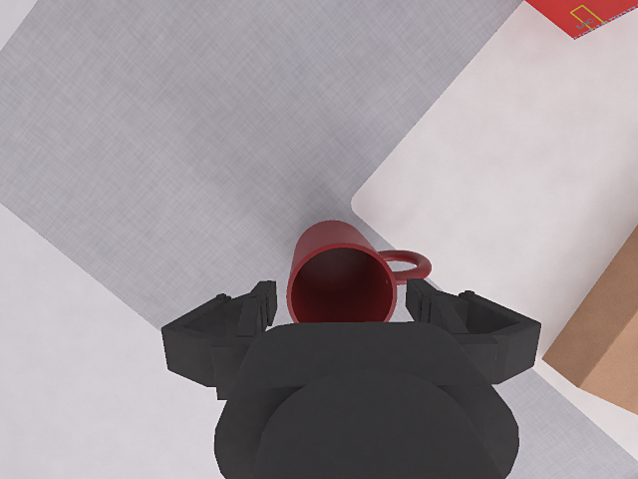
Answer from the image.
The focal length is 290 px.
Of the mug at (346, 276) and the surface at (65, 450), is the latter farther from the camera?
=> Yes.
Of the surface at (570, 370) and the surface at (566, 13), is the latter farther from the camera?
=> No.
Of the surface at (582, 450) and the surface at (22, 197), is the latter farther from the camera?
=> No.
